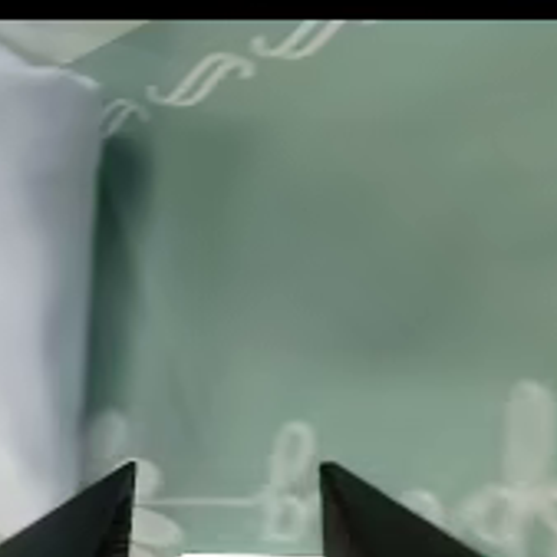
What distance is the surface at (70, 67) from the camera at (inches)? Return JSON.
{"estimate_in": 8.9}
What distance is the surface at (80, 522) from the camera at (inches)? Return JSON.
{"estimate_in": 5.8}
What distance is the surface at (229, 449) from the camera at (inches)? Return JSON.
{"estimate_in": 9.1}
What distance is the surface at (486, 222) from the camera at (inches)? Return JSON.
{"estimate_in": 6.9}
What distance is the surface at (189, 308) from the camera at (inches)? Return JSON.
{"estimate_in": 8.9}
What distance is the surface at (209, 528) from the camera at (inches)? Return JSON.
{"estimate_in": 9.6}
